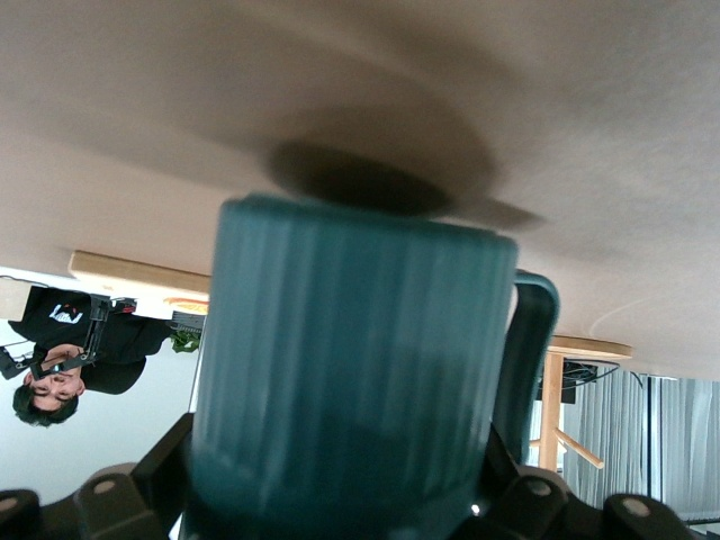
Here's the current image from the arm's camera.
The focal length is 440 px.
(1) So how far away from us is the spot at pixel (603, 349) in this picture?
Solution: 46 cm
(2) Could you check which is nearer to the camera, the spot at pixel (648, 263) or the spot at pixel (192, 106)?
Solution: the spot at pixel (192, 106)
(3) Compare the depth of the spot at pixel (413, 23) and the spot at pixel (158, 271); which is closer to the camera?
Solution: the spot at pixel (413, 23)
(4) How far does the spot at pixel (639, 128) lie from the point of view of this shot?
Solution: 8 cm
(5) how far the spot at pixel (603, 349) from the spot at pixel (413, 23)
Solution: 49 cm
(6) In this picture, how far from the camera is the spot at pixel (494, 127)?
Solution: 8 cm
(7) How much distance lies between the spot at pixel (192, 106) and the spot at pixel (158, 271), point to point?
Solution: 29 cm
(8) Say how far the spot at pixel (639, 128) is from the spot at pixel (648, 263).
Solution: 10 cm
